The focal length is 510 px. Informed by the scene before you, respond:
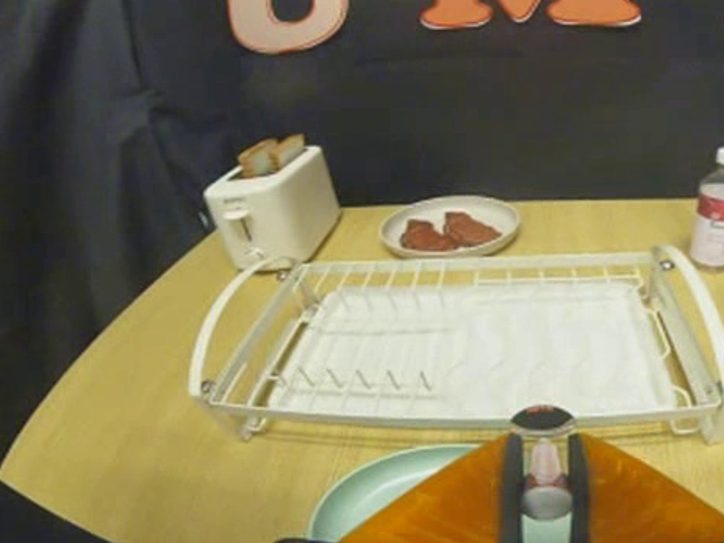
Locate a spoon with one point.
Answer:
(544, 465)

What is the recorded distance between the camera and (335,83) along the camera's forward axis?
0.88 m

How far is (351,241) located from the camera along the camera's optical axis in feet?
2.54

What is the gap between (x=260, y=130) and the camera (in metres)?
1.01

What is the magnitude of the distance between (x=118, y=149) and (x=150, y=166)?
3.67 inches

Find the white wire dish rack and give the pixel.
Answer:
(469, 348)

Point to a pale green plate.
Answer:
(391, 484)

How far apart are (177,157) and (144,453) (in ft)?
2.51

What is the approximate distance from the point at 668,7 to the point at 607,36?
0.12 metres

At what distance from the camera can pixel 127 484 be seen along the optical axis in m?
0.44

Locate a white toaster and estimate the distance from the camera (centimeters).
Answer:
(272,207), 65.8 centimeters

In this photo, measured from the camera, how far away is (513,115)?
800 mm

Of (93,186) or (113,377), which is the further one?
(93,186)

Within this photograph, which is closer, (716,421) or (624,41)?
(716,421)

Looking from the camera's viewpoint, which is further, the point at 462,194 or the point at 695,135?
the point at 462,194

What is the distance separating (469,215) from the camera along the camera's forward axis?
0.76 meters

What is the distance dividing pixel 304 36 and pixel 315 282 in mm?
527

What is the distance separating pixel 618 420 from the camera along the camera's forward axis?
33.7cm

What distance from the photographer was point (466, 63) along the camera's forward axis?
773 mm

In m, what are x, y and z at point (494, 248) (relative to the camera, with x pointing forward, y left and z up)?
(0.649, -0.171, 0.035)

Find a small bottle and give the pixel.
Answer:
(720, 210)

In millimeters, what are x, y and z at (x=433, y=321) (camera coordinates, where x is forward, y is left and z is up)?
(554, -77, -63)
